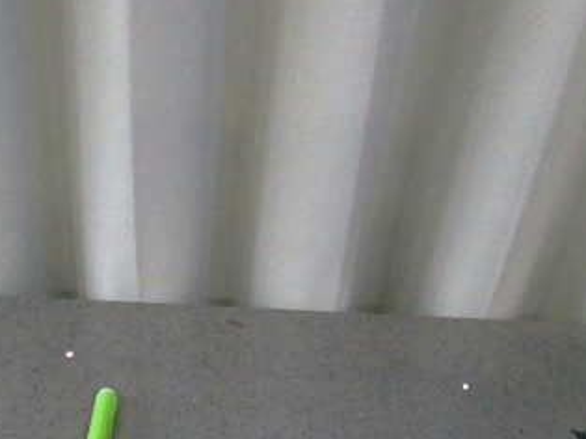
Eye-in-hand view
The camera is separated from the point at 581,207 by 67.8 cm.
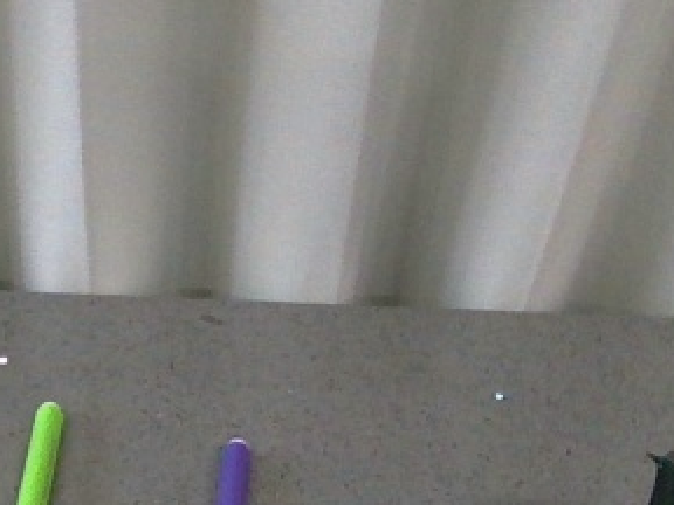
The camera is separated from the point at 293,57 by 57.6 cm.
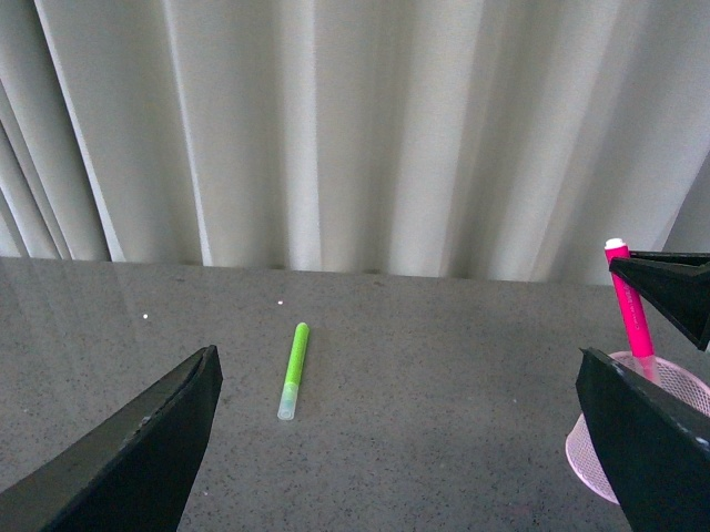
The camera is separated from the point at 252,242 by 66.5 cm.
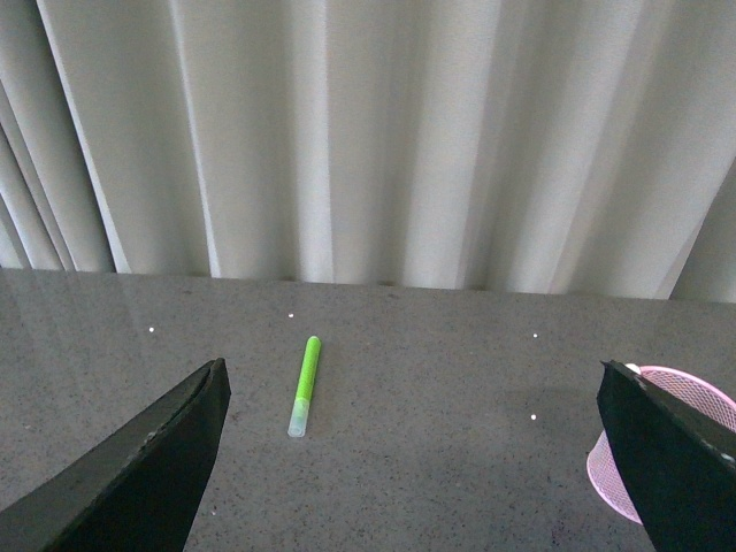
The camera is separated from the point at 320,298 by 62.5 cm.
